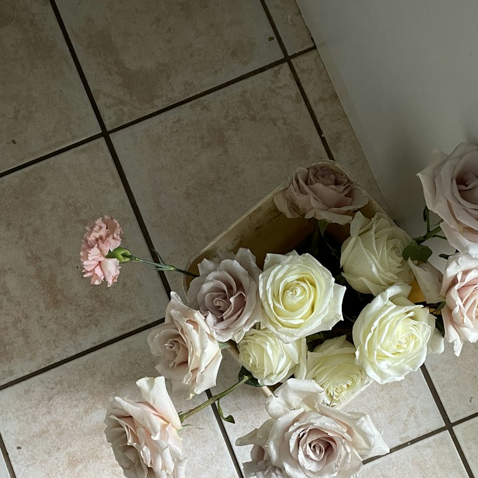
Give me the range from the camera to the bouquet of roses. Give it in inches. Reply in plain English. Roughly 40.9 inches.
Check the length of the pink carnation. Give it in inches. Reply in plain English. It comes to about 2.9 inches.
I want to know how far the pink carnation is from the camera. Give it in inches. Reply in plain English. 41.6 inches from the camera.
